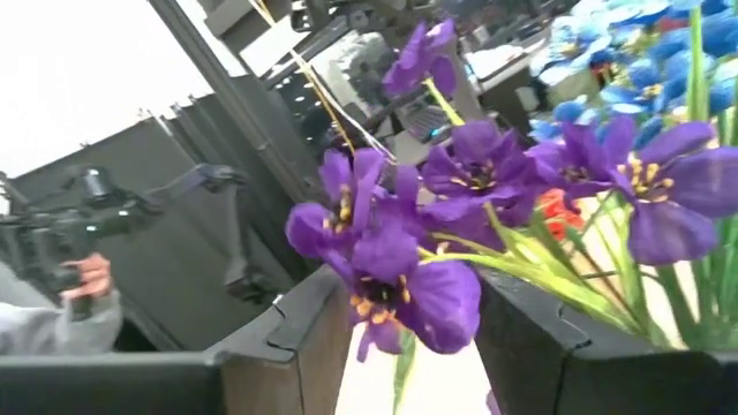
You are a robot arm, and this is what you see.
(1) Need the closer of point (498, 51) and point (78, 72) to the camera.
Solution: point (498, 51)
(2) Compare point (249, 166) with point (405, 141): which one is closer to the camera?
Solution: point (405, 141)
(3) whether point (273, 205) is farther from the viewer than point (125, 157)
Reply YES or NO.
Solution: YES
